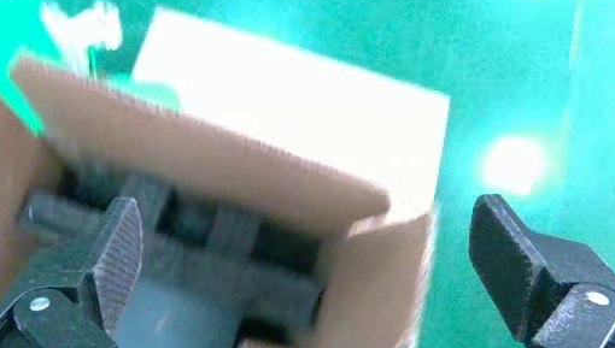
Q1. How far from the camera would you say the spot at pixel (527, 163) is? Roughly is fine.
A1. I'd say 53cm.

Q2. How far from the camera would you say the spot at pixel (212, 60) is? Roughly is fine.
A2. I'd say 48cm.

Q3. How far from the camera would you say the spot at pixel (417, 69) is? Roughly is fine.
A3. I'd say 52cm.

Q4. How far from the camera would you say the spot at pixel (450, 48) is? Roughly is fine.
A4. I'd say 54cm.

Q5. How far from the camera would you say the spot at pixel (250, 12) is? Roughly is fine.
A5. I'd say 50cm.

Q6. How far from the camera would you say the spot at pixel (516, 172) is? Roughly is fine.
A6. I'd say 53cm.

